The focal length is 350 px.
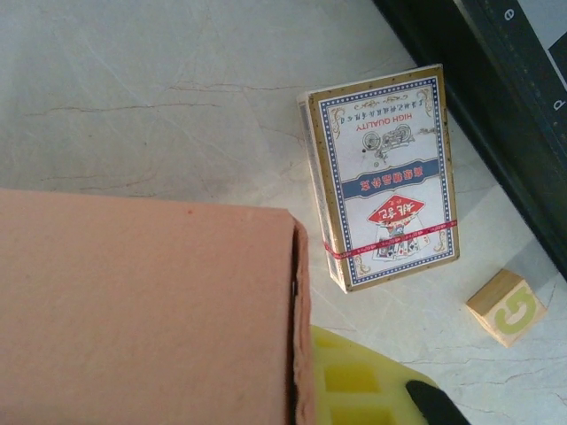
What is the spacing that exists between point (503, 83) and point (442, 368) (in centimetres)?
15.8

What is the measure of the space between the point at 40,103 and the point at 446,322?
0.222m

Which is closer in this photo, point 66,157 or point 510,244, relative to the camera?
point 66,157

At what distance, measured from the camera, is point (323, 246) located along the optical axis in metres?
0.170

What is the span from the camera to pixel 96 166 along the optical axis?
142 millimetres

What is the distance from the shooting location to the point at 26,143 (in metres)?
0.135

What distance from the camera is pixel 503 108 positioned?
13.6cm

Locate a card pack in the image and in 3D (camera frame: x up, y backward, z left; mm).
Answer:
(385, 177), at (15, -147, -45)

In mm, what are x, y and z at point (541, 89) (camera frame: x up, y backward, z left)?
(46, -127, -97)

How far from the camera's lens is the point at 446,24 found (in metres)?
0.127

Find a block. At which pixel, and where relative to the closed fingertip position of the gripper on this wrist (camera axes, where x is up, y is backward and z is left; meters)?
(505,307), offset (-0.015, -0.090, -0.118)

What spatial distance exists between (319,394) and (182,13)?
141mm

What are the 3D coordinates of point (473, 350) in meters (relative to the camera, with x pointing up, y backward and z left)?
(-0.080, -0.203, -0.114)

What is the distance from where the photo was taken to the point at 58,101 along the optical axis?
0.134m

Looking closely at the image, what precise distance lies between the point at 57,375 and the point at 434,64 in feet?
0.545

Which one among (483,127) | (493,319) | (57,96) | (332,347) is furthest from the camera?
(493,319)

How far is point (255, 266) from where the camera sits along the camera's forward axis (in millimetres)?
55

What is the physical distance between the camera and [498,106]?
5.42 inches

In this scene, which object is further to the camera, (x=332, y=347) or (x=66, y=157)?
(x=66, y=157)
